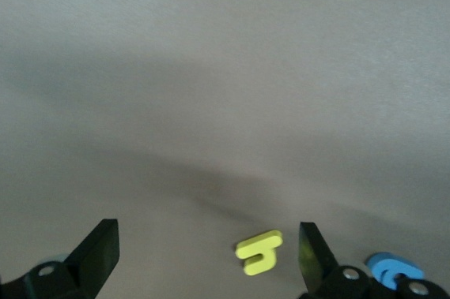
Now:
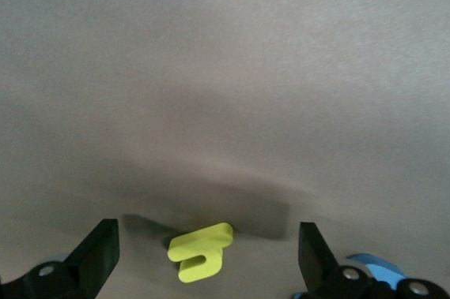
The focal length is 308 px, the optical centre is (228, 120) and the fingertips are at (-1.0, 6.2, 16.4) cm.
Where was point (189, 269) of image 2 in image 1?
[251, 264]
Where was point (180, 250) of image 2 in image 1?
[245, 250]
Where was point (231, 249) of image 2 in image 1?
[282, 248]
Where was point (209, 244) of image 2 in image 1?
[265, 245]
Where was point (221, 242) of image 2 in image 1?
[274, 243]
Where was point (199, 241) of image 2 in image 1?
[258, 243]
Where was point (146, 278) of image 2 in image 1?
[217, 272]
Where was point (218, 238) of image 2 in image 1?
[271, 240]
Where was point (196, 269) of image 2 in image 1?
[257, 265]
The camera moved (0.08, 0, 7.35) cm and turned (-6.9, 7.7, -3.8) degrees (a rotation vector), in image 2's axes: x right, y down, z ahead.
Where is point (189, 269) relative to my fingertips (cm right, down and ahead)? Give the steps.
In image 1: (251, 264)
Lens distortion: small
Without the rotation = (251, 264) rotated by (6.9, -7.7, 3.8) degrees = (201, 221)
Parallax in y = 221 - 269 = -48 px
Pixels from centre = 221 - 120 = 101 px
Depth = (focal length * move down - pixels from centre * move ahead) / parallax = (308 * 0 - 101 * 7.35) / (-48) = (0 - 742.35) / (-48) = -742.35 / (-48) = 15.5 cm
Right of the camera = (x - centre x) * depth / focal length = (189 - 228) * 15.5 / 308 = -2.0 cm
Down from the camera = (y - centre y) * depth / focal length = (269 - 120) * 15.5 / 308 = 7.5 cm
Offset = (right, down, depth) - fingertips = (-2.0, 7.5, 15.5) - (-1.0, 6.2, 16.4) = (-1.0, 1.3, -0.9) cm
Between the fingers? maybe
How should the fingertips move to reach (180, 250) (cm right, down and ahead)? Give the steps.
In image 1: (245, 250)
Lens distortion: small
Without the rotation = (245, 250) rotated by (6.9, -7.7, 3.8) degrees = (197, 208)
Parallax in y = 208 - 250 = -42 px
Pixels from centre = 208 - 120 = 88 px
Depth = (focal length * move down - pixels from centre * move ahead) / parallax = (308 * 0 - 88 * 7.35) / (-42) = (0 - 646.8) / (-42) = -646.8 / (-42) = 15.4 cm
Right of the camera = (x - centre x) * depth / focal length = (180 - 228) * 15.4 / 308 = -2.4 cm
Down from the camera = (y - centre y) * depth / focal length = (250 - 120) * 15.4 / 308 = 6.5 cm
Offset = (right, down, depth) - fingertips = (-2.4, 6.5, 15.4) - (-1.0, 6.2, 16.4) = (-1.4, 0.3, -1.0) cm
Between the fingers? yes
